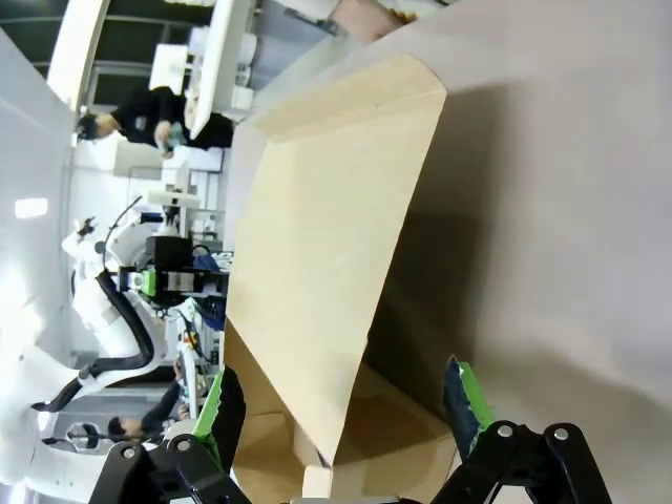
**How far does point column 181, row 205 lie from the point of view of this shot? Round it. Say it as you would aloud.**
Forty-seven centimetres.

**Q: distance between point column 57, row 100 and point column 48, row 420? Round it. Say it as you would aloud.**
Three hundred eighty-two centimetres.

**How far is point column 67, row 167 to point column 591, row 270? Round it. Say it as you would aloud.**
Six hundred seven centimetres.

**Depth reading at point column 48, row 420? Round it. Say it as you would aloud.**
Three hundred fifteen centimetres.

